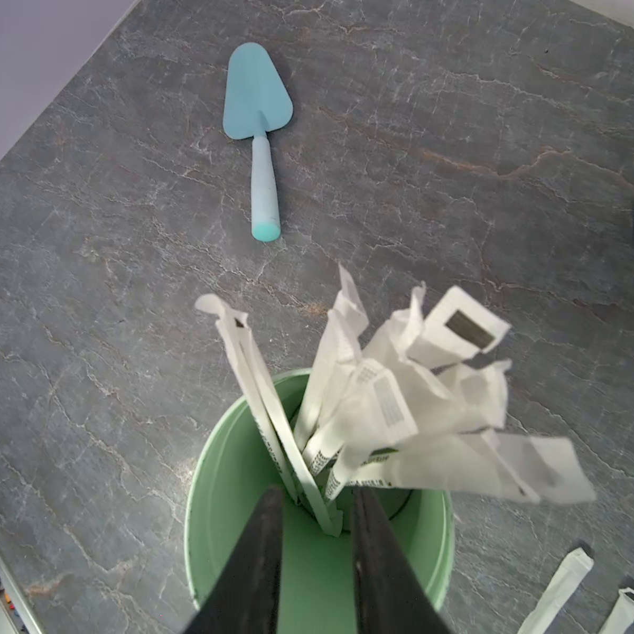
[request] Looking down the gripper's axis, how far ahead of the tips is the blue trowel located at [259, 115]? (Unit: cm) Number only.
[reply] 33.7
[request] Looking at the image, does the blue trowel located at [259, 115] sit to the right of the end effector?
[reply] No
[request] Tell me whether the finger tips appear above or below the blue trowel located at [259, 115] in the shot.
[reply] Below
